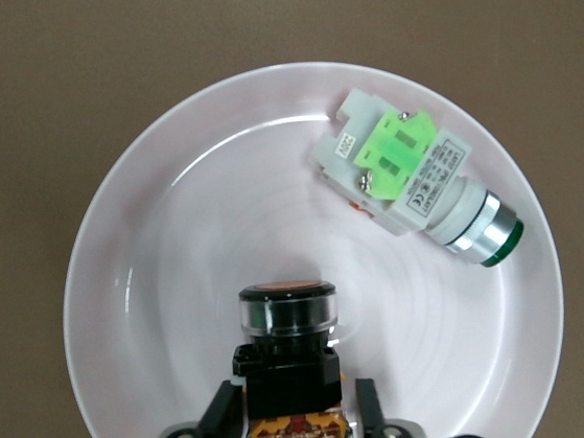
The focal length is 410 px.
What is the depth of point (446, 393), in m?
0.17
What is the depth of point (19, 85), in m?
0.15
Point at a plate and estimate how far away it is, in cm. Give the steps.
Position in the image: (215, 206)
Edge pixels: (72, 254), (556, 263)
Size in pixels = sqrt((556 - 72)^2 + (263 - 254)^2) = 484 px
Actual size: about 18.0 cm
Depth = focal length * actual size / size in pixels = 410 * 18.0 / 484 = 15.2 cm
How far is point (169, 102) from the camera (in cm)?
16.1
